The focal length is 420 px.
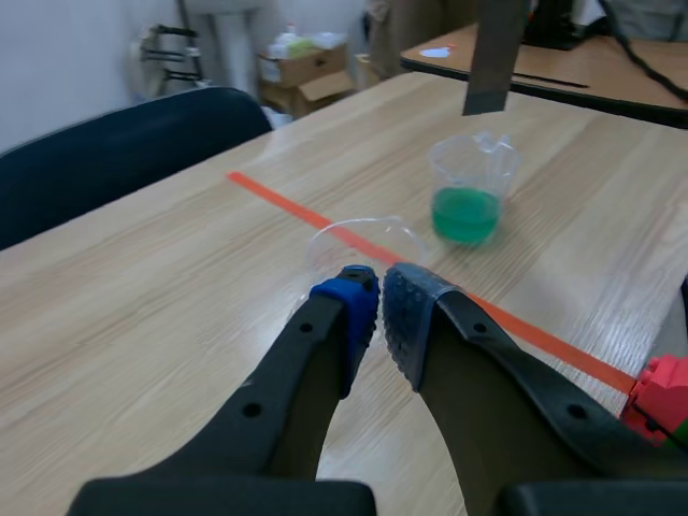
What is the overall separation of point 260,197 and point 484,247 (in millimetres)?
286

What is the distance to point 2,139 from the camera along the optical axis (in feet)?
4.338

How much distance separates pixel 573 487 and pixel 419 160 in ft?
1.980

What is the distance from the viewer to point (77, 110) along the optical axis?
1.592 m

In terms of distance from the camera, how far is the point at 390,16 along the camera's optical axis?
123.6 cm

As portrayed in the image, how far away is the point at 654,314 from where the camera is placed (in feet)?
1.247

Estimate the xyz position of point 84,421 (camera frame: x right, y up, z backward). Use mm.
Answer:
(-202, -120, -321)

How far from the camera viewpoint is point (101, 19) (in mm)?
1677

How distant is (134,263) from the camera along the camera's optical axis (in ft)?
1.507

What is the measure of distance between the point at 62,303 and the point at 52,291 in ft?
0.085

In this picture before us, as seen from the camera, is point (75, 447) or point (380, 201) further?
point (380, 201)

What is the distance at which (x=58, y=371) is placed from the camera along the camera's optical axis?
35.7cm

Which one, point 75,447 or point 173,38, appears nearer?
point 75,447

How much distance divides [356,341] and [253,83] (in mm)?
2610

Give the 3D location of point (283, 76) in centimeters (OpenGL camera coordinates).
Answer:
(-34.5, 101.6, -224.8)

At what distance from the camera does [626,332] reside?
0.366m

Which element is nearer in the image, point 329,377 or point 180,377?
point 329,377
